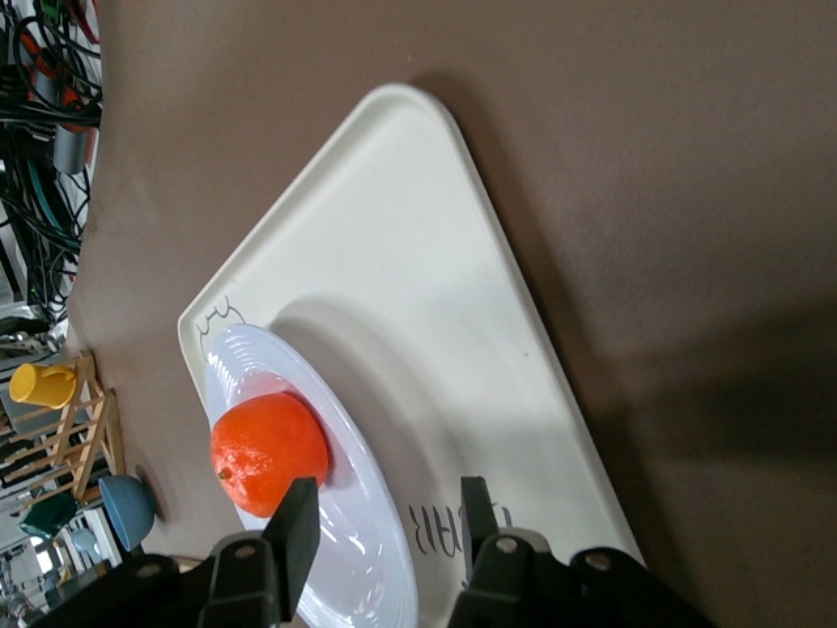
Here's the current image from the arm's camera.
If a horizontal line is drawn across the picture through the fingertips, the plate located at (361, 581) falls below it.
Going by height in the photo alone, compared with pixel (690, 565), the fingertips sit higher.
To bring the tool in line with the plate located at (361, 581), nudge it left.
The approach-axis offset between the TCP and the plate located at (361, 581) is 17 cm.
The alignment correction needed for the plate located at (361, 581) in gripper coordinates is 3 cm left and 15 cm down.
